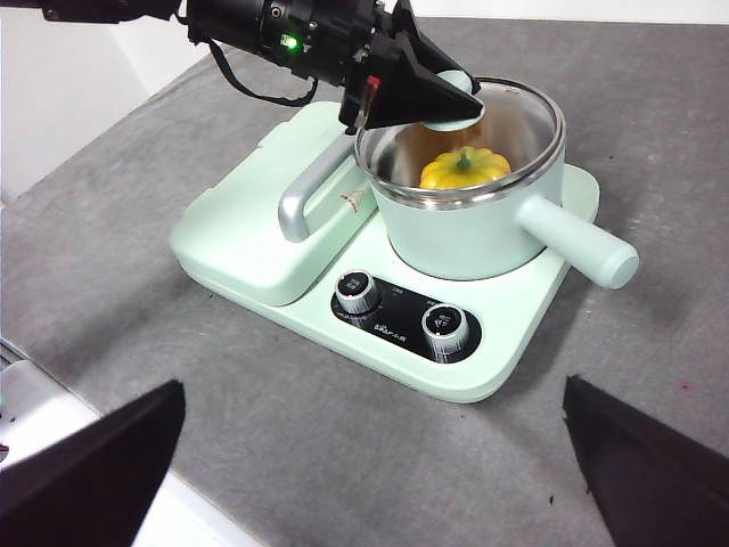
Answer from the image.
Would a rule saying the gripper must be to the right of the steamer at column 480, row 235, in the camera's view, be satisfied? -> No
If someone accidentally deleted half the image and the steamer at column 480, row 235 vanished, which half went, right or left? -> Right
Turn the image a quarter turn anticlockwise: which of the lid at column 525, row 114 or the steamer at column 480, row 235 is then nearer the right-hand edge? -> The steamer
